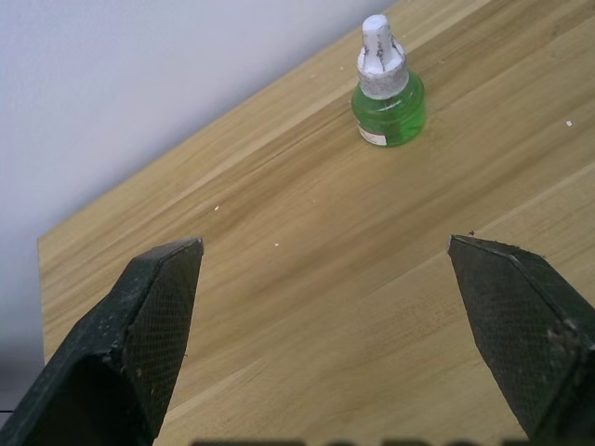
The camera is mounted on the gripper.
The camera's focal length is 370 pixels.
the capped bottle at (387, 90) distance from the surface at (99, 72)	19.5cm
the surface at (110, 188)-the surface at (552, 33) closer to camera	the surface at (552, 33)
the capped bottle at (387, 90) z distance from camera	21.4cm
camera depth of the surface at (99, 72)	25.6cm
